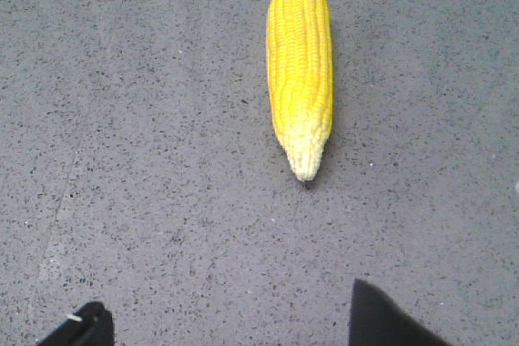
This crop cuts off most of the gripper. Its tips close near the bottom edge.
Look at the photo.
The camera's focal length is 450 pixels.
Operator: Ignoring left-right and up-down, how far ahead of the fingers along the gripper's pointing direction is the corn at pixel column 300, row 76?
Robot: 23.1 cm
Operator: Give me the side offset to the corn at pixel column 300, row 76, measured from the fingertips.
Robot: 4.8 cm right
